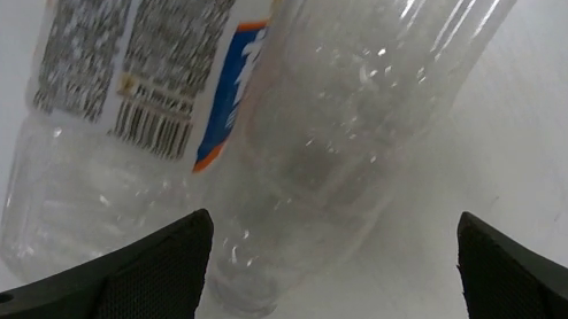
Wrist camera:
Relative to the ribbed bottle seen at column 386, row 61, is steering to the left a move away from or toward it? away from
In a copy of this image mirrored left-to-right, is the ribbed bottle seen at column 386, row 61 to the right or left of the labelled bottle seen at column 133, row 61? left
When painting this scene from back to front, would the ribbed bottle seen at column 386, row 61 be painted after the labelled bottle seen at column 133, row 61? no
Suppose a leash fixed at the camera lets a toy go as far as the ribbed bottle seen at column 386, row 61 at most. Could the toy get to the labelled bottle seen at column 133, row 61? yes
